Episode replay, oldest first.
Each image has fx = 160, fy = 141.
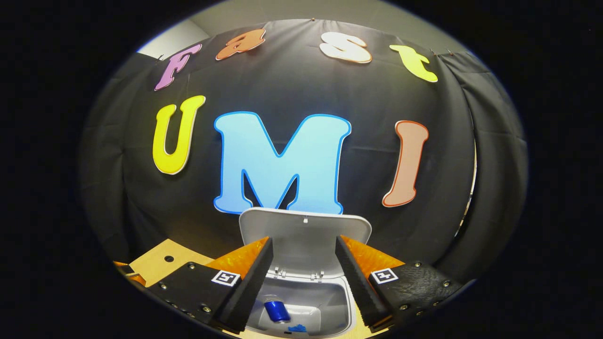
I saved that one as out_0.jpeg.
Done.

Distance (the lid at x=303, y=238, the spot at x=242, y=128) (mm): 310
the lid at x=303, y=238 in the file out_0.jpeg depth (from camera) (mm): 197
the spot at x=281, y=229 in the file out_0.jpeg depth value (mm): 195
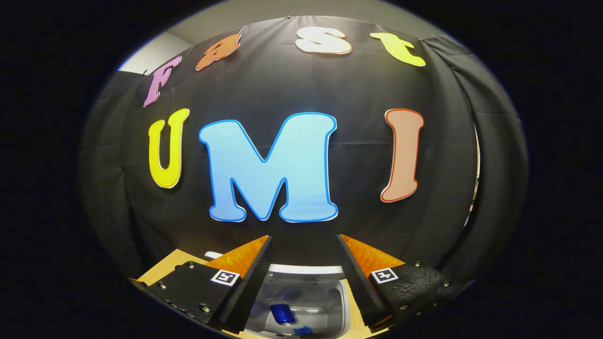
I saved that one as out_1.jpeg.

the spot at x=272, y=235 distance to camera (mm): 388
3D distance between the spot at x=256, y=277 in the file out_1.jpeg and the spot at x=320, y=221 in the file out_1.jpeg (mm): 312
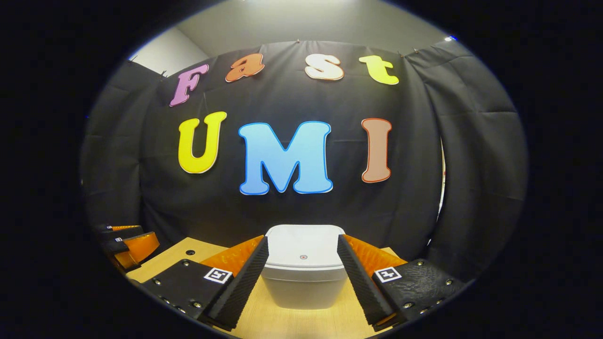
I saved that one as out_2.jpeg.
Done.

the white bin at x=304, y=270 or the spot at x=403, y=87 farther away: spot at x=403, y=87
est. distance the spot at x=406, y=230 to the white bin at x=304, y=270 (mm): 629
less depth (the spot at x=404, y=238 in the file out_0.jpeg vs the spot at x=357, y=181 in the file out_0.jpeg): spot at x=357, y=181 in the file out_0.jpeg
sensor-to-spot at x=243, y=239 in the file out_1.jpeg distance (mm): 399
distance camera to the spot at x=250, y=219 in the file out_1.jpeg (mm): 373
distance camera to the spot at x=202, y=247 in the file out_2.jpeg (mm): 565
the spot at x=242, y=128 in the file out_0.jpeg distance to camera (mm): 338
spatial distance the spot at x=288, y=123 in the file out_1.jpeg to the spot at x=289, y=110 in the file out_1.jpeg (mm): 41
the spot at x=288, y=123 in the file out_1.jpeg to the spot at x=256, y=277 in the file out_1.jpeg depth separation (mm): 247
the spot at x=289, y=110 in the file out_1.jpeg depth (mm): 330
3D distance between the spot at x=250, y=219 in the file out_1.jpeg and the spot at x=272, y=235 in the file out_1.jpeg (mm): 82
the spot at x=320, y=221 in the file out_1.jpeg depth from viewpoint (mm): 378
